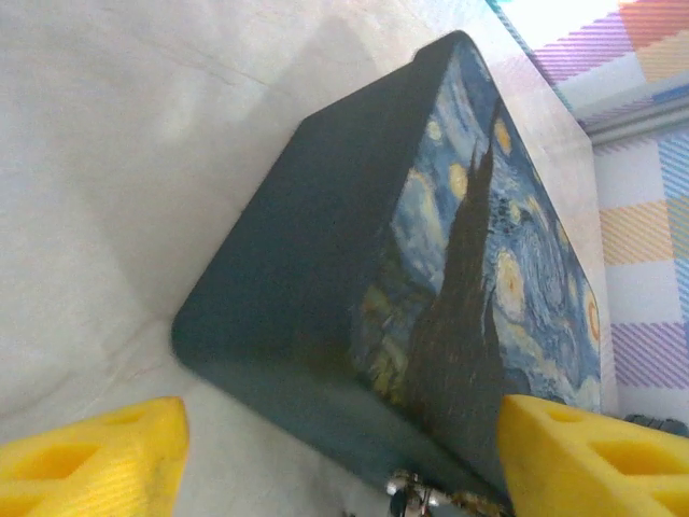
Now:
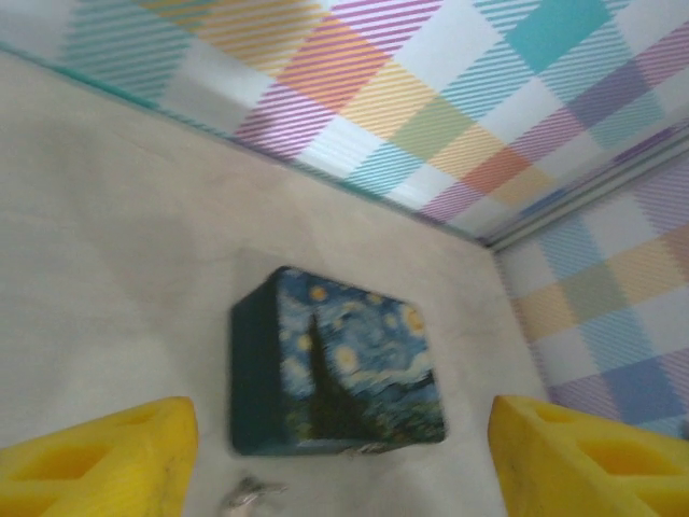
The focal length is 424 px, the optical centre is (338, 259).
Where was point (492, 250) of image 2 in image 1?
[591, 141]
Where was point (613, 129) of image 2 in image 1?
out of view
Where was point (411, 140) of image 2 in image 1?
out of view
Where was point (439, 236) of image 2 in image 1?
[550, 97]
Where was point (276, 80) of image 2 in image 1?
out of view
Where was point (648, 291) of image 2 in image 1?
out of view
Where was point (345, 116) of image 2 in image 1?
out of view
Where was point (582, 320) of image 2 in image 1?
[685, 254]
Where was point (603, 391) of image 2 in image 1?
[680, 343]
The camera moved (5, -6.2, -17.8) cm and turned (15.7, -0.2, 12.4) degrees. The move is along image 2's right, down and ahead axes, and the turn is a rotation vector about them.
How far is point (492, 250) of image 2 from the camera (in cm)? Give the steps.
Match in image 1: (591, 141)
Lens distortion: small
With the camera's turn undone = (591, 141) rotated by (-15.7, 0.2, -12.4) degrees = (562, 211)
Disparity in x = 562 − 492 = 70 px
Pixels from centre = 562 − 338 = 224 px
Depth = (focal length × move right − pixels from centre × move ahead) ÷ disparity = (424 × 5 − 224 × (-17.8)) ÷ 70 = (2120 − (-3987.2)) ÷ 70 = 6107.2 ÷ 70 = 87.2 cm
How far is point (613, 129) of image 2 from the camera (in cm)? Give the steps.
Match in image 1: out of view, so can't triangulate
Estimated depth ≈ 63.7 cm
